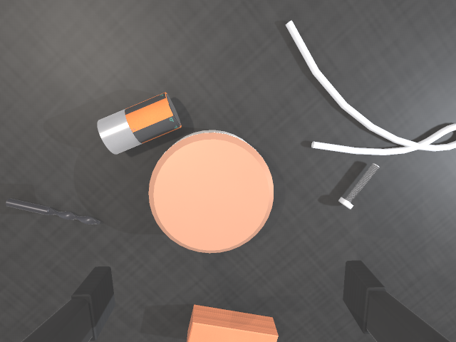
1. Which sits nearest the claw tips: the bolt at x=359, y=186 or the battery at x=139, y=124? Tell me briefly.
My pick is the battery.
2. From the wrist camera's point of view, how high or low is the can at x=211, y=192 relative to the gripper's aim? A rough figure will do. Tell me briefly.
That's 1 inch up, gripper frame.
3. Distance between end-effector fingertips and the block at x=229, y=326? A rough figure will do. Tell me briefly.
The block at x=229, y=326 is 5 inches away.
4. gripper cam: up or down to line up with the surface at x=286, y=55? Tell me briefly.
It has to go up to point at the surface at x=286, y=55.
